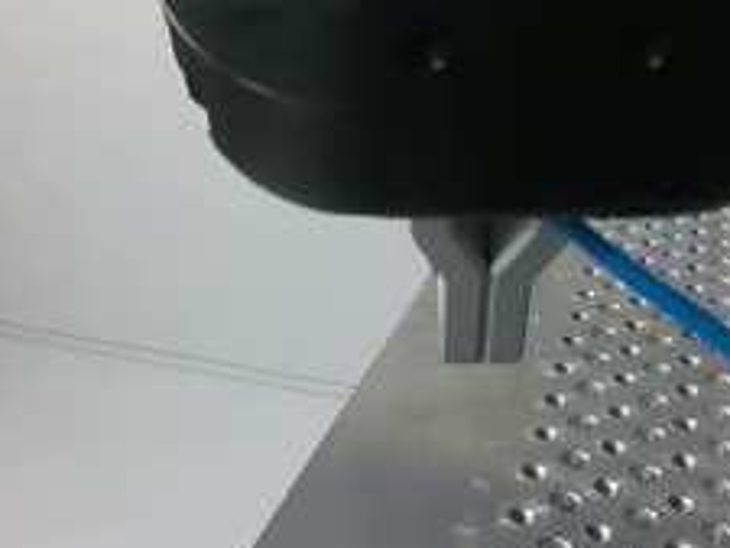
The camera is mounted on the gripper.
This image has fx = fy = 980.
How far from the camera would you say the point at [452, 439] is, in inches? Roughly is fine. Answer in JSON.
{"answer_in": 11}
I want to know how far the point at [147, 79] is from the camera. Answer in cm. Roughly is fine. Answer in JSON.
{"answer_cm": 140}
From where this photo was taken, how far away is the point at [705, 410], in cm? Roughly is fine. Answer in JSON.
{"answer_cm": 31}
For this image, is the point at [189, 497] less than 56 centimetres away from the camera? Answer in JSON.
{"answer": false}
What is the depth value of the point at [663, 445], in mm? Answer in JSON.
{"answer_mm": 287}
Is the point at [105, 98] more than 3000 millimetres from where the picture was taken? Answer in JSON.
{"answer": false}
